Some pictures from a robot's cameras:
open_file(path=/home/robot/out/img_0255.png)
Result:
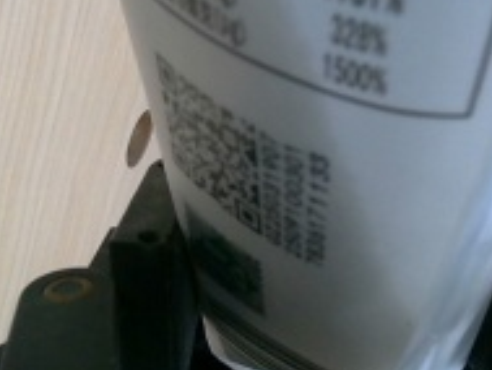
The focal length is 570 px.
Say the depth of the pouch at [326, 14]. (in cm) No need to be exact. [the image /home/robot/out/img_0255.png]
5
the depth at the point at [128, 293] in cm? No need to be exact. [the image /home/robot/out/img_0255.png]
8
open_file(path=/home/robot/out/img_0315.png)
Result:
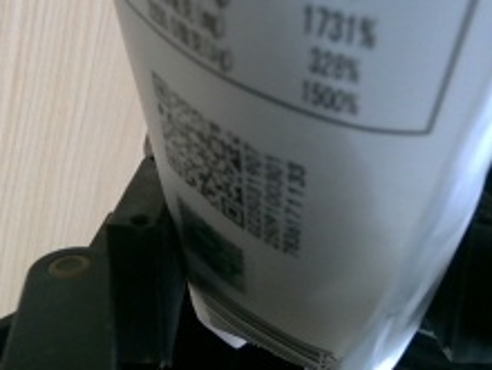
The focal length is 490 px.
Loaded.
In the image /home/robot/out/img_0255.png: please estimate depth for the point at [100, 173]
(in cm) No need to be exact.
40
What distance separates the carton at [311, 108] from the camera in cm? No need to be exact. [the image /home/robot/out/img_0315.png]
5
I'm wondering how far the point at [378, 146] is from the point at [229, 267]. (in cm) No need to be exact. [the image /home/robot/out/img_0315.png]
3
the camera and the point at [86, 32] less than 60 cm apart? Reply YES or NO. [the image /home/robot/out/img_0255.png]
YES
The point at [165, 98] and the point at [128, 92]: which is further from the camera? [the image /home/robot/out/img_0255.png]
point at [128, 92]
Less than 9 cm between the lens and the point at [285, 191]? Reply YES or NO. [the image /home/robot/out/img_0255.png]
YES
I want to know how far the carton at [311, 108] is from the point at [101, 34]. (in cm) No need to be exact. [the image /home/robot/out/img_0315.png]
27
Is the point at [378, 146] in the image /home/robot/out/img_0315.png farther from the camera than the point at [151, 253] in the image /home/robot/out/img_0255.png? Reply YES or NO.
NO
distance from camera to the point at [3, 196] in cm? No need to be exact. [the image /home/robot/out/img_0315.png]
25
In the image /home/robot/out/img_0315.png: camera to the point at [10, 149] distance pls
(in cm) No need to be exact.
24
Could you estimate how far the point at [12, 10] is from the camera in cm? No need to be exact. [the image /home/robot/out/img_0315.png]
21
